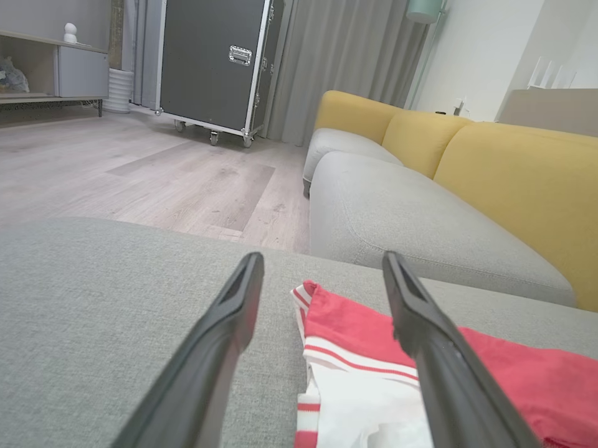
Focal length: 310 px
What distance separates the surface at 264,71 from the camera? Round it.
around 258 centimetres

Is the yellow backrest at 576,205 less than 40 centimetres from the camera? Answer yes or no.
no

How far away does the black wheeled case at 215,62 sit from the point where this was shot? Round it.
around 229 centimetres

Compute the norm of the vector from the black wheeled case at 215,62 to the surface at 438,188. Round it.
around 192 centimetres

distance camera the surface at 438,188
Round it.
around 115 centimetres

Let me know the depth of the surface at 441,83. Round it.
around 251 centimetres

